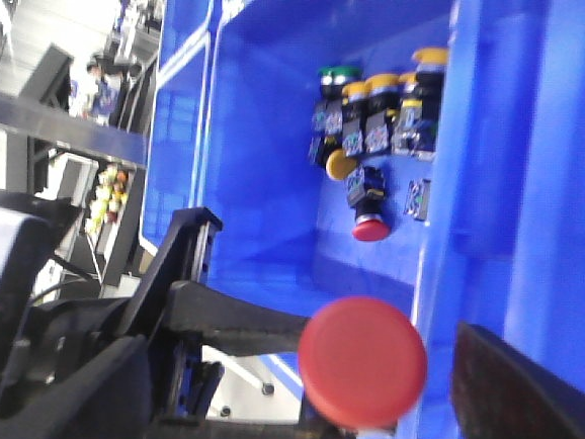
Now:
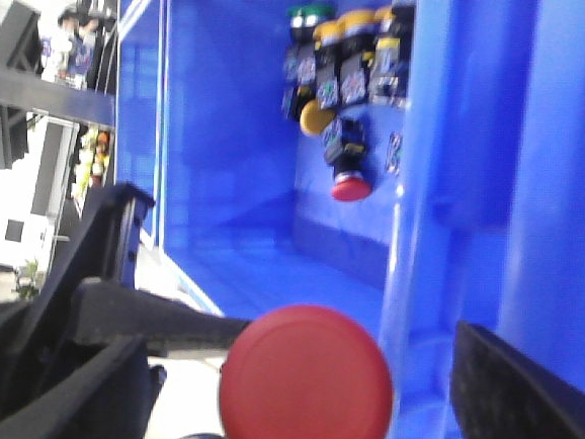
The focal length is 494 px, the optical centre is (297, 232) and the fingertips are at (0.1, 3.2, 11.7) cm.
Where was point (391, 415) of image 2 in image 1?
[424, 380]
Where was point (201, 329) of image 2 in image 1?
[269, 322]
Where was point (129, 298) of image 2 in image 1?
[212, 297]
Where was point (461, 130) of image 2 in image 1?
[478, 177]
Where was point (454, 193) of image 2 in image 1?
[472, 227]
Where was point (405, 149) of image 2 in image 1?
[433, 187]
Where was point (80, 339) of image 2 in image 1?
[174, 326]
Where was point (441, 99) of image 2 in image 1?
[463, 149]
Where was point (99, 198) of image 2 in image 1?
[182, 217]
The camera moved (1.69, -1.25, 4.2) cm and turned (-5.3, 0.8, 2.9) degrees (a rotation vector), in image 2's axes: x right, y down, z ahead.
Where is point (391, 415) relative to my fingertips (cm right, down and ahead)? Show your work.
Match in image 1: (424, 380)
Lens distortion: small
Without the rotation = (424, 380) rotated by (5.3, -0.8, -2.9) degrees = (420, 325)
Parallax in y = 325 − 415 = -90 px
Pixels from centre = 325 − 232 = 93 px
Depth = (focal length × move down − pixels from centre × move ahead) ÷ parallax = (494 × (-1.25) − 93 × 4.2) ÷ (-90) = (-617.5 − 390.6) ÷ (-90) = -1008.1 ÷ (-90) = 11.2 cm
Right of the camera = (x − centre x) × depth ÷ focal length = (391 − 297) × 11.2 ÷ 494 = 2.1 cm
Down from the camera = (y − centre y) × depth ÷ focal length = (415 − 232) × 11.2 ÷ 494 = 4.1 cm
Offset = (right, down, depth) − fingertips = (2.1, 4.1, 11.2) − (0.1, 3.2, 11.7) = (2.0, 0.9, -0.5) cm
Is that point where the fingertips would close? maybe
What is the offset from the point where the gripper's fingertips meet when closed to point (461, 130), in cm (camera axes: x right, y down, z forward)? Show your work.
Match in image 1: (478, 177)
Lens distortion: small
Without the rotation = (478, 177) rotated by (5.3, -0.8, -2.9) degrees = (469, 121)
Parallax in y = 121 − 130 = -9 px, too small to triangulate
Depth by eye ≈ 16.7 cm
Right of the camera = (x − centre x) × depth ÷ focal length = (461 − 297) × 16.7 ÷ 494 = 5.5 cm
Down from the camera = (y − centre y) × depth ÷ focal length = (130 − 232) × 16.7 ÷ 494 = -3.4 cm
Offset = (right, down, depth) − fingertips = (5.5, -3.4, 16.7) − (0.1, 3.2, 11.7) = (5.4, -6.6, 5.0) cm
Is that point where the fingertips would close? no
